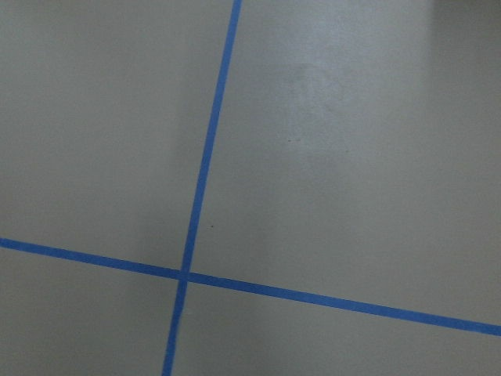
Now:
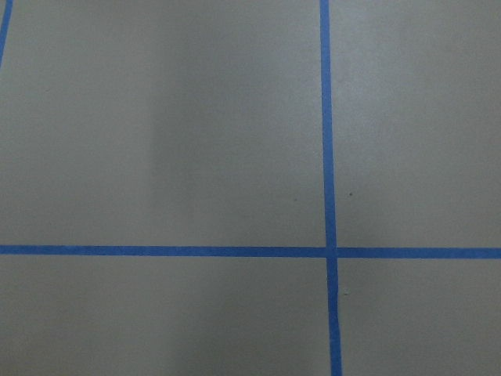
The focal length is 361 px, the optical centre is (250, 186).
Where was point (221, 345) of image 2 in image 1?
[41, 351]
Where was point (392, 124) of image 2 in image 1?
[230, 192]
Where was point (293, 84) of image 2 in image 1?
[159, 136]
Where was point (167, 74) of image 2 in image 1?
[52, 101]
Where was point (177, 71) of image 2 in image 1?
[61, 101]
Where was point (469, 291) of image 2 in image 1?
[248, 347]
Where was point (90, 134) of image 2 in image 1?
out of view
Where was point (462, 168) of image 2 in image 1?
[275, 243]
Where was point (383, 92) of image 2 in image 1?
[231, 162]
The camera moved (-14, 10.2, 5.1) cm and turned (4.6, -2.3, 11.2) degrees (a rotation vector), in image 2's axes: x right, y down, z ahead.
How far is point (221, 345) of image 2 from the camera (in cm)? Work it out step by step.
In image 1: (41, 351)
Lens distortion: small
Corrected for the turn = (41, 351) rotated by (-4.6, 2.3, -11.2) degrees = (90, 421)
Shift in x = 90 − 221 = -131 px
Pixels from centre = 90 − 250 = -160 px
Depth = (focal length × move right − pixels from centre × move ahead) / shift = (361 × (-14) − (-160) × 5.1) / (-131) = (-5054 − (-816)) / (-131) = -4238 / (-131) = 32.4 cm
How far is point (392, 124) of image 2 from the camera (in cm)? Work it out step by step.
In image 1: (230, 192)
Lens distortion: small
Corrected for the turn = (230, 192) rotated by (-4.6, 2.3, -11.2) degrees = (249, 223)
Shift in x = 249 − 392 = -143 px
Pixels from centre = 249 − 250 = -1 px
Depth = (focal length × move right − pixels from centre × move ahead) / shift = (361 × (-14) − (-1) × 5.1) / (-143) = (-5054 − (-5.1)) / (-143) = -5048.9 / (-143) = 35.3 cm
